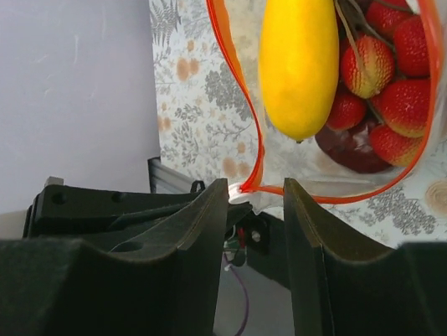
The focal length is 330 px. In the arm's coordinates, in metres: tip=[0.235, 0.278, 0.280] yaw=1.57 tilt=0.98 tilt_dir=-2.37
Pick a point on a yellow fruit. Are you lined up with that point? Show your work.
Yellow fruit: at (299, 49)
Where the gripper would land if lowered straight down: (382, 143)
Offset right in the picture ≈ -0.033 m
Offset up in the picture ≈ 0.063 m
Picture right, in the arm's axes = (cos(yaw), sin(yaw)) = (cos(1.57), sin(1.57)) = (0.001, 1.000)
Picture up, in the arm's axes = (-sin(yaw), cos(yaw)) = (-1.000, 0.001)
Move = offset right × picture right + offset up × picture up = -0.033 × (0.001, 1.000) + 0.063 × (-1.000, 0.001) = (-0.063, -0.033) m
New position = tip + move = (0.235, 0.278) + (-0.063, -0.033) = (0.172, 0.245) m
Distance to move = √((-0.063)² + (-0.033)²) = 0.071 m
Lined up (within 0.02 m)? 0.071 ≥ 0.02, so no
